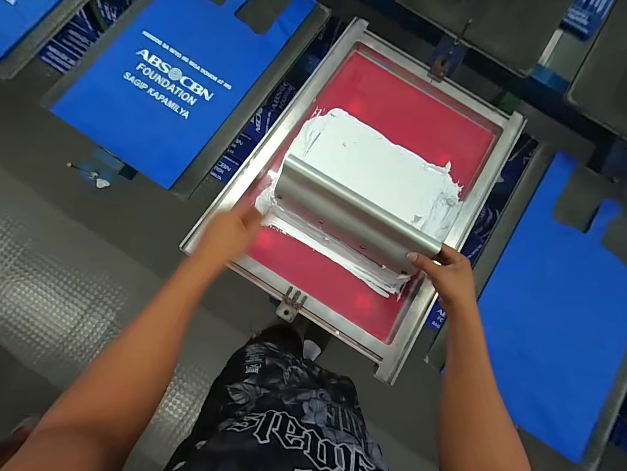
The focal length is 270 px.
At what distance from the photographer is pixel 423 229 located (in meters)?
0.59

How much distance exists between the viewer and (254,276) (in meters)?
0.51

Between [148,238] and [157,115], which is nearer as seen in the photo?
[157,115]

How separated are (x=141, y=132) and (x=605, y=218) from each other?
1064 millimetres

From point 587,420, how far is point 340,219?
69.0 cm

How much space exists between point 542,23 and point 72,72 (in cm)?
112.0

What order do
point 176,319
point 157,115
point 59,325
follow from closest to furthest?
point 176,319 < point 157,115 < point 59,325

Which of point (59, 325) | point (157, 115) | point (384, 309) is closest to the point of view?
point (384, 309)

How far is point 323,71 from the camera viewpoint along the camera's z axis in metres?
0.61

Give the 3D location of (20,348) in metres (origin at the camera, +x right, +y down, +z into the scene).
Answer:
(-1.405, 0.543, 1.283)

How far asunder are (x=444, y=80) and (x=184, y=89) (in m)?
0.61

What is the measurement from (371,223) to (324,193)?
0.335 feet

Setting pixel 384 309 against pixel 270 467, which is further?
pixel 384 309

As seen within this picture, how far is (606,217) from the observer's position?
23.65 inches

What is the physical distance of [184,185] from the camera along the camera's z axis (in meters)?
0.59

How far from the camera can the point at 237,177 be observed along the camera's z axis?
55.6cm

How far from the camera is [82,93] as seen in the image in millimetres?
594

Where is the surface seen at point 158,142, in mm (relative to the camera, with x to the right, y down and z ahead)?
(-350, -211, 603)

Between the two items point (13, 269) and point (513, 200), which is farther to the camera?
point (13, 269)

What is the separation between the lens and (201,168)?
600mm

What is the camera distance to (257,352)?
0.59 meters

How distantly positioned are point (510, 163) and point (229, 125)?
3.274 feet

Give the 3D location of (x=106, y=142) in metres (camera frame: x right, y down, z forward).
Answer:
(-0.453, -0.204, 0.587)
